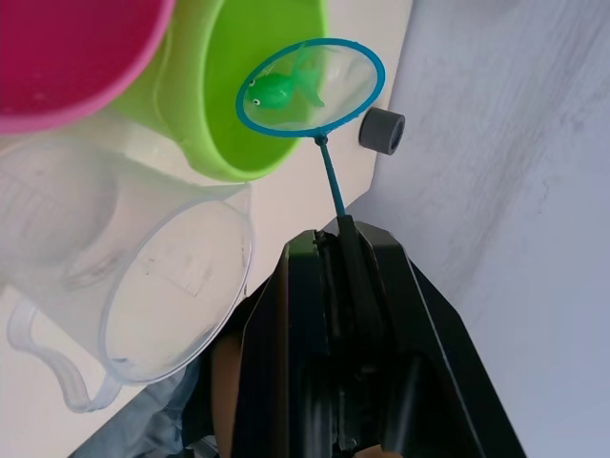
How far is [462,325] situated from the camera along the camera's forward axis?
0.061 m

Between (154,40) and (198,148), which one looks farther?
(198,148)

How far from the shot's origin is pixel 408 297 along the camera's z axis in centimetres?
6.3

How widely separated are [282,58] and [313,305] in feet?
0.511

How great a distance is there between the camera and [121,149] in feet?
0.720

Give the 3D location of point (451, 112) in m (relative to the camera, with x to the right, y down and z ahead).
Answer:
(0.247, -0.193, 0.627)

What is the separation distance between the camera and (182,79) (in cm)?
15.9

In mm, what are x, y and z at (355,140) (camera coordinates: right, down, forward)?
(74, -126, 550)

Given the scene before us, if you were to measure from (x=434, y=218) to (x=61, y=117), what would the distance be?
717 millimetres

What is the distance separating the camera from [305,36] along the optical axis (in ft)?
0.687

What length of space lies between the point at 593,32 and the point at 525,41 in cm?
7.7

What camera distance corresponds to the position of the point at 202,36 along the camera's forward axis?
0.151m

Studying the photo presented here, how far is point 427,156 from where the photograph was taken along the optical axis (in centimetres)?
68.7

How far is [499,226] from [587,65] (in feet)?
0.923

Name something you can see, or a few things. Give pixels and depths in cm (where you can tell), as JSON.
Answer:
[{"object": "clear cup", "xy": [144, 287]}, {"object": "green fish", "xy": [281, 91], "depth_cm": 18.1}]

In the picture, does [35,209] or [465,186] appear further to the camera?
[465,186]

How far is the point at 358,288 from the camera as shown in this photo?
67 millimetres

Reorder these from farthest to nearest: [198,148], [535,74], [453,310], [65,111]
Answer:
[535,74] > [198,148] > [65,111] > [453,310]
